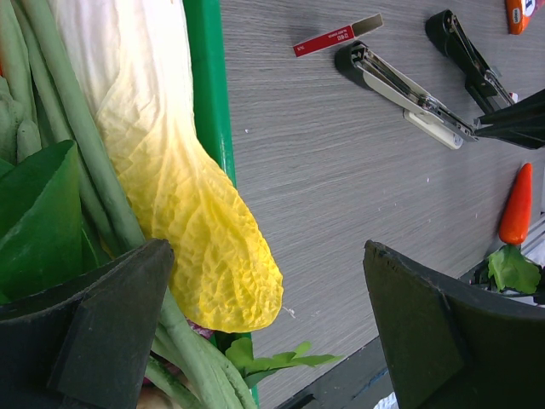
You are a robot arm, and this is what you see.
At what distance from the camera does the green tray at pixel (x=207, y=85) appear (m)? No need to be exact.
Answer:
About 0.20 meters.
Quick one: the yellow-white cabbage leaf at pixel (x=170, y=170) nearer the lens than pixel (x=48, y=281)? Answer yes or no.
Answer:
No.
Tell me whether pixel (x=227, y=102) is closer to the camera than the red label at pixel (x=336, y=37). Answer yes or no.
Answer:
Yes.
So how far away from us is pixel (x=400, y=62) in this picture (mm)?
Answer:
About 402 millimeters.
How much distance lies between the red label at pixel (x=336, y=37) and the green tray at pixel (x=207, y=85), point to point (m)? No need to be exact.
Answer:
About 0.13 meters.
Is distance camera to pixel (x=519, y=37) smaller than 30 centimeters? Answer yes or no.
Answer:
No.
